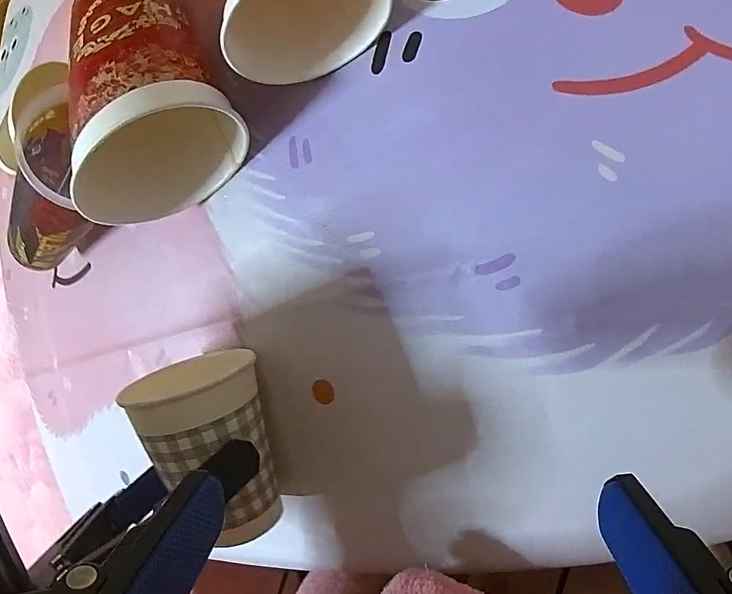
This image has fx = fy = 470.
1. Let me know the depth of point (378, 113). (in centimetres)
20.1
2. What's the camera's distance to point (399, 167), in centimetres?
20.0
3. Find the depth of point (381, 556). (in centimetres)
22.7
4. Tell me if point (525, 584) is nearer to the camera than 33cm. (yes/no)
yes
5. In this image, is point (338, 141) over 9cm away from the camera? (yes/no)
yes
